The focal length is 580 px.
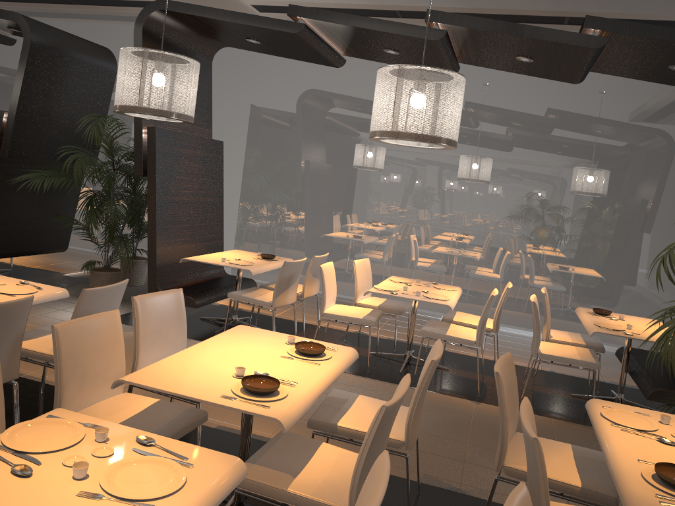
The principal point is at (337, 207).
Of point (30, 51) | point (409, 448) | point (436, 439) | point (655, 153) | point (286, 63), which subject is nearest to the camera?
point (409, 448)

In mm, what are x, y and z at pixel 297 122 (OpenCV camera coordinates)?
(-575, -1226, 8408)

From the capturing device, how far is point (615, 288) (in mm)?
7241

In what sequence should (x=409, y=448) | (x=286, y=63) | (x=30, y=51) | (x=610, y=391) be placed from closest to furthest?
(x=409, y=448) < (x=610, y=391) < (x=30, y=51) < (x=286, y=63)

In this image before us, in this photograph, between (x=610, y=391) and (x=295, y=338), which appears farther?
(x=610, y=391)

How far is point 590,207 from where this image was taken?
7.32 m

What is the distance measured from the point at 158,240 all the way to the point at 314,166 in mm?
3141

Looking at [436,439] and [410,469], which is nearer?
[410,469]

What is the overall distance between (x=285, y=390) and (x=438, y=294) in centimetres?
317

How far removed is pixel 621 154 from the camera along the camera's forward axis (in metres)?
7.22

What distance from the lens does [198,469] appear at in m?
1.79

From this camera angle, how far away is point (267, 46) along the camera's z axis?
6270mm

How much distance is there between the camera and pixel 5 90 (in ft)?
32.4

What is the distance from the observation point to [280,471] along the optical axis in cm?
234

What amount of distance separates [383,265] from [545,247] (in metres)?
2.13

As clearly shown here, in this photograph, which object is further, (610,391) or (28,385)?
(610,391)

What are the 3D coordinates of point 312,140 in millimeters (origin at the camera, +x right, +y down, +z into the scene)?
(-364, -963, 8351)

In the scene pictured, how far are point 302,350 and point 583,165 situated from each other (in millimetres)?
5548

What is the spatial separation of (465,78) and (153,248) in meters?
3.40

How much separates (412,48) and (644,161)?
3657 millimetres

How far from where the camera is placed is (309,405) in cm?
250

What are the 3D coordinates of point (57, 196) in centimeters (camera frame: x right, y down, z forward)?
(-347, -13, 720)

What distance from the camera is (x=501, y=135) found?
7.61 meters
